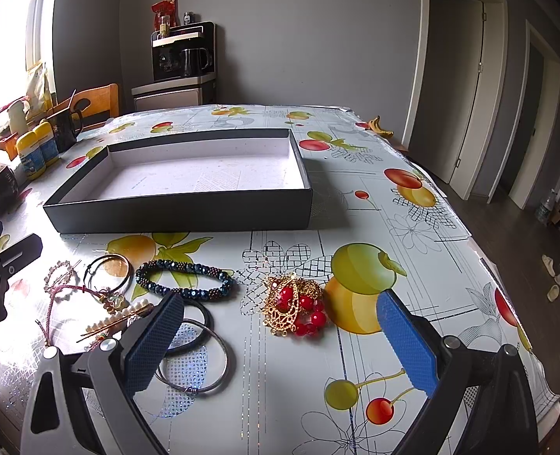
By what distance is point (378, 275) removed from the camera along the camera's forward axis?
17.5 cm

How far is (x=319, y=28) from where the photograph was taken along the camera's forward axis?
3.382ft

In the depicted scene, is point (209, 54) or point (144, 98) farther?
point (209, 54)

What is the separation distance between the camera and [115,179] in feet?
0.93

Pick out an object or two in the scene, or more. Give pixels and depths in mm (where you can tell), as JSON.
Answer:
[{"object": "dark blue bead bracelet", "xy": [188, 280]}, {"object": "banana", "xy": [374, 125]}, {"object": "empty black box", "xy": [179, 215], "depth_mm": 193}]

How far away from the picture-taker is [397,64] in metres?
1.14

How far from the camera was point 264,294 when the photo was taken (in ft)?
0.53

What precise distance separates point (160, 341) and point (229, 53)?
1529 millimetres

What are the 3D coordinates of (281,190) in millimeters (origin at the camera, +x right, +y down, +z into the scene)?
(2, -29, 185)

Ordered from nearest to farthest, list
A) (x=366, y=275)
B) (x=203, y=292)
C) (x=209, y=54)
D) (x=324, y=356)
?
(x=324, y=356), (x=203, y=292), (x=366, y=275), (x=209, y=54)

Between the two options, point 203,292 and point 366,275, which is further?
point 366,275

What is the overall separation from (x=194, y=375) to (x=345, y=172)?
0.939 ft

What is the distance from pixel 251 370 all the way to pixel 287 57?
4.944ft

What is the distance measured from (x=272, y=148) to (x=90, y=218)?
252 mm

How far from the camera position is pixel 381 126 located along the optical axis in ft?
4.67

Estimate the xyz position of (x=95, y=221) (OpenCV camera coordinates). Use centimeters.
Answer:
(-18.4, -0.6, 18.8)

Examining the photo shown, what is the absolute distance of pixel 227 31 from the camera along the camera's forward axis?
1035 mm

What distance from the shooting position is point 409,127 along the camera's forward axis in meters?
1.41
